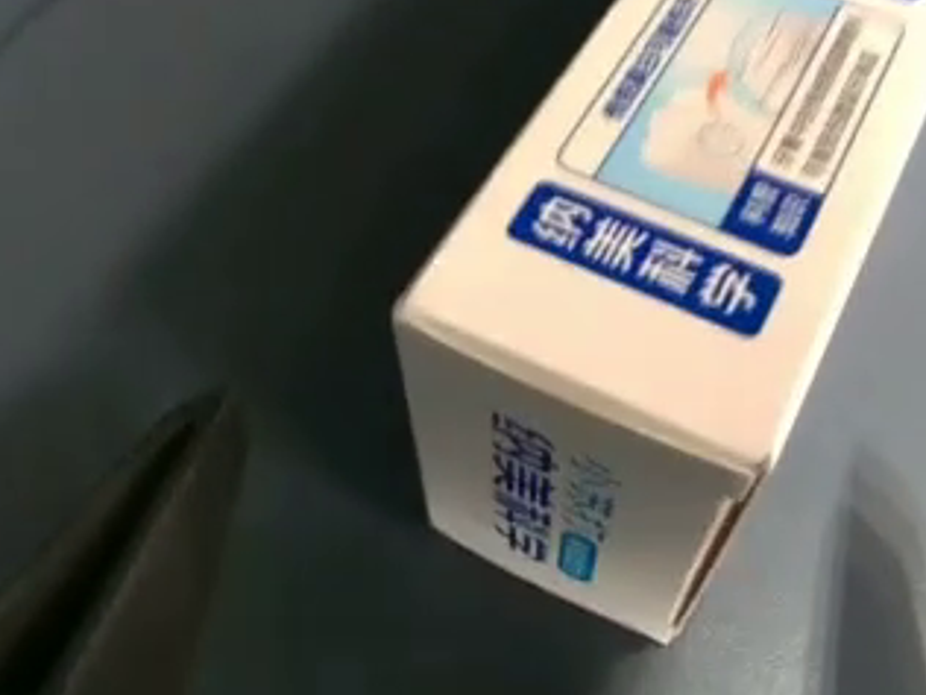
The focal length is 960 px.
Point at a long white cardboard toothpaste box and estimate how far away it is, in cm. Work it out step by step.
Location: (619, 309)
Edges: (529, 128), (849, 288)
Size in pixels = √((849 - 529)² + (288 - 128)²) = 358 px
Real size ≈ 4.0 cm
Distance from the camera = focal length × real size / size in pixels = 960 × 4.0 / 358 = 10.7 cm
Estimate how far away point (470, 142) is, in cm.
19.5
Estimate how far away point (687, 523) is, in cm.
10.5
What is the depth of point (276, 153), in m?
0.196
